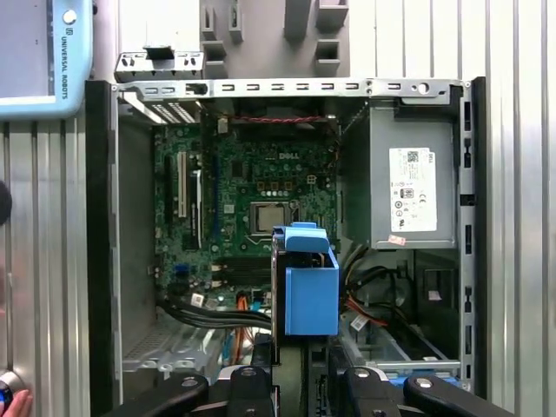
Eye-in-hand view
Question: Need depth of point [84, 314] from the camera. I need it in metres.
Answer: Approximately 0.478m

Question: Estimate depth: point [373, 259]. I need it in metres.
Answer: Approximately 0.467m

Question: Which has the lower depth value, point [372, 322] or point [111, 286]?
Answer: Point [111, 286]

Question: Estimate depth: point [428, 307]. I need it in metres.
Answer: Approximately 0.422m

